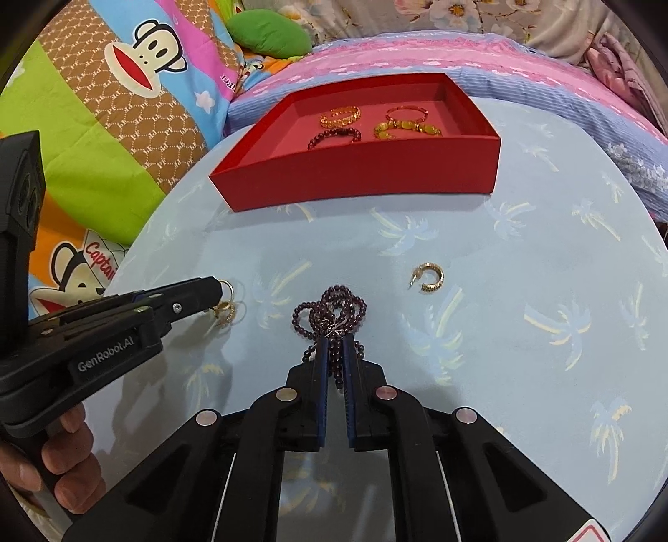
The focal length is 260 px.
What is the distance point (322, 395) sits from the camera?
7.9cm

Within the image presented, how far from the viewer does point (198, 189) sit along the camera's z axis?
31.2 cm

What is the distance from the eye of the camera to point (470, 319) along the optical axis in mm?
127

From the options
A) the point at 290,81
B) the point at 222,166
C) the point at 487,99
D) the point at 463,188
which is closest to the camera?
the point at 463,188

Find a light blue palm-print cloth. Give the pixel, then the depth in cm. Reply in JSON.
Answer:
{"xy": [521, 249], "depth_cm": 13.7}

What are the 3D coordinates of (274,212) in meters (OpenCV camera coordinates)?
(-0.054, -0.062, 0.222)

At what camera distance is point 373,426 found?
67mm

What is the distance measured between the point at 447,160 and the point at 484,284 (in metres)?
0.09

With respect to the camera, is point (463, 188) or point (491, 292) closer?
point (491, 292)

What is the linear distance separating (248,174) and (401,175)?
12.3 centimetres

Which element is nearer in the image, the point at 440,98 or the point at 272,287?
the point at 272,287

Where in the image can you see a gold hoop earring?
[427,277]

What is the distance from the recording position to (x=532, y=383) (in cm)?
9.6

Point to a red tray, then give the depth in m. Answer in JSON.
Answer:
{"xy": [368, 173], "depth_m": 0.179}

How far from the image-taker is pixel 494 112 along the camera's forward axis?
0.806 ft

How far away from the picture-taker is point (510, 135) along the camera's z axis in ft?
0.68

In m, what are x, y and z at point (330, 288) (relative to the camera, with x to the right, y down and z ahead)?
(-0.003, 0.005, 0.160)

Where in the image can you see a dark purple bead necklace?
(329,311)

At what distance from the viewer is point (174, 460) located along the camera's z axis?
4.6cm

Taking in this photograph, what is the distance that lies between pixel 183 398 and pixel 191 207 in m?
0.24

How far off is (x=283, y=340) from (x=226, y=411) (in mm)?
59
